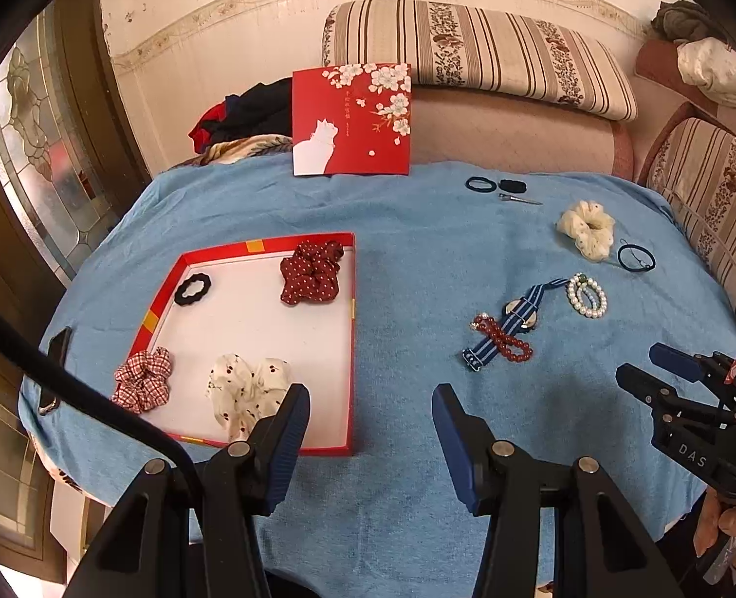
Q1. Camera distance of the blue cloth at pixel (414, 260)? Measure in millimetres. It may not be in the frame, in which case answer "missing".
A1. about 371mm

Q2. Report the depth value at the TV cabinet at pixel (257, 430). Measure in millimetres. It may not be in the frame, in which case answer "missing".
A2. missing

